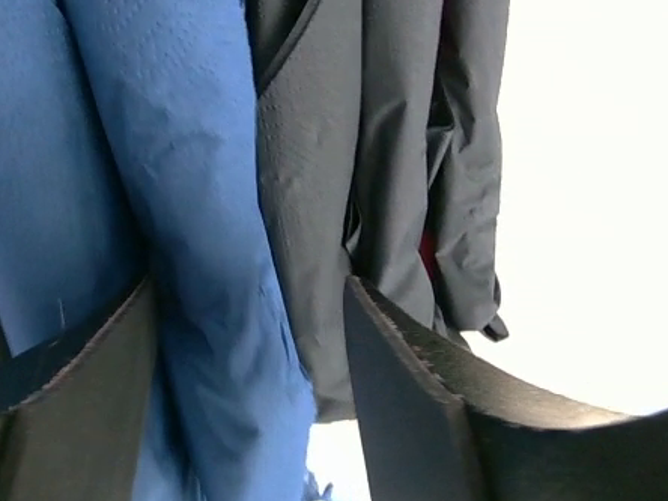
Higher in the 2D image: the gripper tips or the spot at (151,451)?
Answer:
the gripper tips
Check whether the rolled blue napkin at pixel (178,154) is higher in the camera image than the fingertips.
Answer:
yes
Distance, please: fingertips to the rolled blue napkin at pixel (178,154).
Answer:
1.7 in
